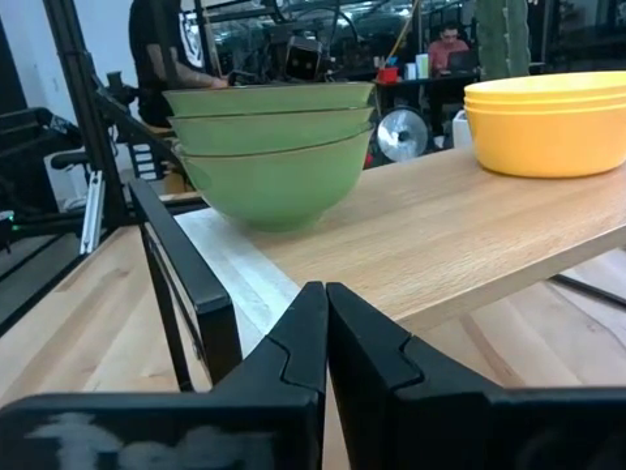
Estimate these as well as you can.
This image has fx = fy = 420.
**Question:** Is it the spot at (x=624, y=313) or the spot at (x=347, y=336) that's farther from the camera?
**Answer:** The spot at (x=624, y=313)

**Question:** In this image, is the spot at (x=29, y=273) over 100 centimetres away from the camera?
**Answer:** Yes

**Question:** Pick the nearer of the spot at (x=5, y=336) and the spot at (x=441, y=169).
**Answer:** The spot at (x=441, y=169)

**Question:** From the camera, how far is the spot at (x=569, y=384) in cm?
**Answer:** Around 32 centimetres

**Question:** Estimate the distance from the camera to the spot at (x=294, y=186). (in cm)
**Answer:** Around 21 centimetres

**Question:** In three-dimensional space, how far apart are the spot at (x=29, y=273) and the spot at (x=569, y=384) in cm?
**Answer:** Around 316 centimetres

